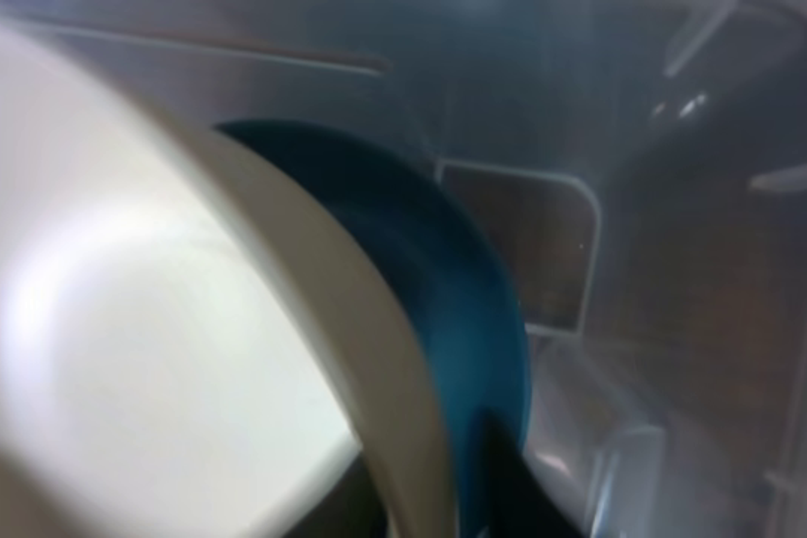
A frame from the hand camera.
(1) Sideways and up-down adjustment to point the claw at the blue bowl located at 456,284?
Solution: Right by 0.006 meters and up by 0.003 meters.
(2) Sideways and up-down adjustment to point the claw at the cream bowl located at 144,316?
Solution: Left by 0.081 meters and up by 0.003 meters.
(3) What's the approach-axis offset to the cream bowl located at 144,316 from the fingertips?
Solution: 0.043 meters.
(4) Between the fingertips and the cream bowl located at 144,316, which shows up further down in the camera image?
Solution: The fingertips.
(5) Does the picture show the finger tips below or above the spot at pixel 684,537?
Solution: Above.
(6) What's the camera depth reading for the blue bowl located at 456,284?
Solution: 0.152 meters.
